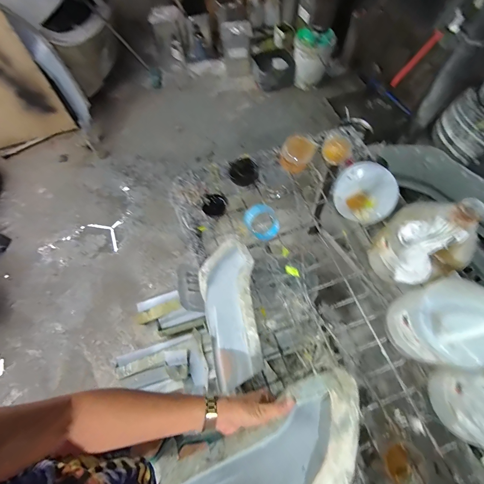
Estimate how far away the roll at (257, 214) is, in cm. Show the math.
Opposite edges: (250, 206), (274, 237)
Physical span ≈ 10.2 cm
Span in pixels = √((274 - 250)² + (237 - 206)²) = 39 px
Focal length ≈ 270 px
Depth = focal length · physical span / span in pixels = 270 · 10.2 / 39 = 70.6 cm
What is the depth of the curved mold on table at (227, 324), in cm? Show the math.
Opposite edges: (224, 240), (237, 388)
Physical span ≈ 36.8 cm
Span in pixels = √((237 - 224)² + (388 - 240)²) = 149 px
Depth = focal length · physical span / span in pixels = 270 · 36.8 / 149 = 66.7 cm
